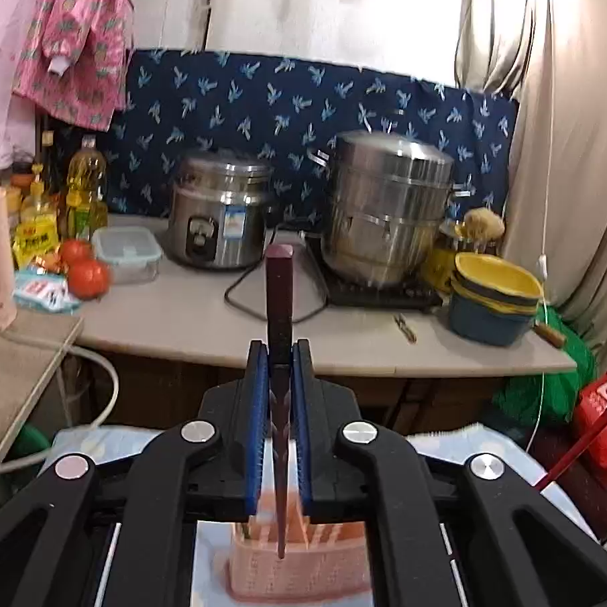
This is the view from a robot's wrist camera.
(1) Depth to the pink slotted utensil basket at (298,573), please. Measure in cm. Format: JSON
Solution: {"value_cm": 28.0}
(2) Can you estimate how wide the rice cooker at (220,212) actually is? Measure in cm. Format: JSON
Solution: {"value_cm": 22.1}
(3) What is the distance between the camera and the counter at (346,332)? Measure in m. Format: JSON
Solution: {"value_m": 0.807}
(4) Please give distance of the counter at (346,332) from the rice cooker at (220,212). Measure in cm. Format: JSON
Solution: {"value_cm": 37.4}
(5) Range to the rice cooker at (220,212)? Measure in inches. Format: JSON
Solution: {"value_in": 35.6}
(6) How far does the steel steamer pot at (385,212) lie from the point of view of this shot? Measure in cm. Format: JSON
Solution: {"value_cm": 83.5}
